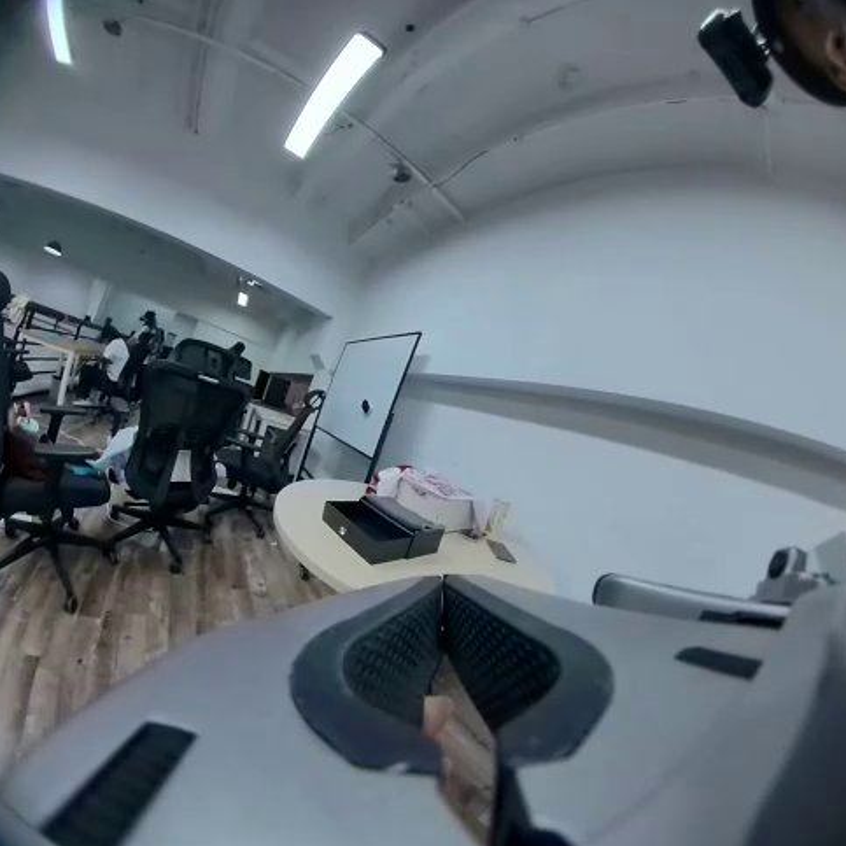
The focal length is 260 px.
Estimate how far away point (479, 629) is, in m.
0.082
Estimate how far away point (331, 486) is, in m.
1.038
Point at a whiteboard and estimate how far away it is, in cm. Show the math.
Pixel: (370, 372)
Edge pixels: (343, 441), (384, 337)
Size in pixels = sqrt((384 - 343)^2 + (441 - 337)^2) = 112 px
Physical size ≈ 87.1 cm
Depth = focal length * physical size / size in pixels = 260 * 87.1 / 112 = 202.2 cm
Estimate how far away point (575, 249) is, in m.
1.168
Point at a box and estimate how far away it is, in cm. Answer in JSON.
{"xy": [373, 526], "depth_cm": 74.2}
